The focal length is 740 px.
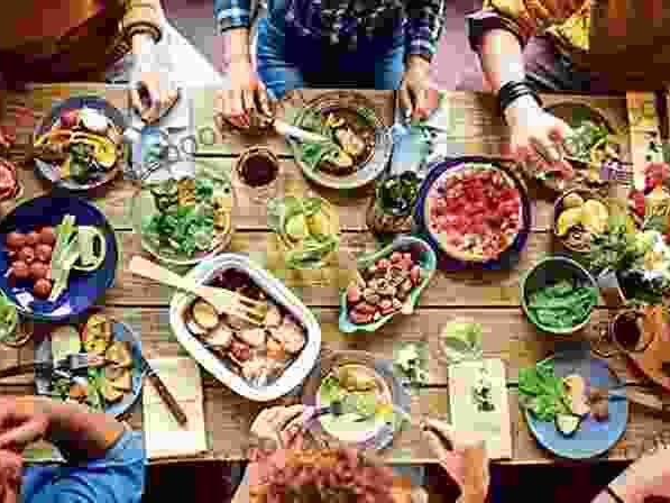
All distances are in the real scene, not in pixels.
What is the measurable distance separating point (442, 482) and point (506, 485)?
0.42 m

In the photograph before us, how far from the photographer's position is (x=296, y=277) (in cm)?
165

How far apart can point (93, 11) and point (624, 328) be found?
1.42 meters

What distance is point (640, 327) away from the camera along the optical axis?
166 cm

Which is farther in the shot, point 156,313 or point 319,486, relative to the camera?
point 156,313

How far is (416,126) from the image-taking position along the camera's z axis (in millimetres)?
1733

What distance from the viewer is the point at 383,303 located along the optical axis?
1.60 metres

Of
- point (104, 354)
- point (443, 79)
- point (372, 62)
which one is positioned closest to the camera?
point (104, 354)

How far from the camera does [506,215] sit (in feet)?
5.53

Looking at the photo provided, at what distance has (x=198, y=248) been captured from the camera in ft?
5.30

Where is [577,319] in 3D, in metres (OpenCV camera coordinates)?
(0.54, 0.15, 1.64)

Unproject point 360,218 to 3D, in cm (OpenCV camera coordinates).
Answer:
(6, -8, 169)

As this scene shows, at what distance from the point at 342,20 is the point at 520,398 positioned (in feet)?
3.29

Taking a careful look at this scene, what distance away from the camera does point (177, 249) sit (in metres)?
1.61

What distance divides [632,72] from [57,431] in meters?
1.56

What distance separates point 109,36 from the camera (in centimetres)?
184

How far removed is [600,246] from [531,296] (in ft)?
0.61

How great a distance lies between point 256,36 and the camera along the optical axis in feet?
6.89

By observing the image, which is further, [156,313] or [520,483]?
[520,483]

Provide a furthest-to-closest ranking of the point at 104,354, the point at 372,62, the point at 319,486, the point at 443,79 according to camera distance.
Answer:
the point at 443,79
the point at 372,62
the point at 104,354
the point at 319,486

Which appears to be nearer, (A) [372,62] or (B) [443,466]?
(B) [443,466]

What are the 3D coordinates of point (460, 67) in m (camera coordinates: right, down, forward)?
(0.46, -0.68, 2.72)

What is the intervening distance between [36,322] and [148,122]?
51cm
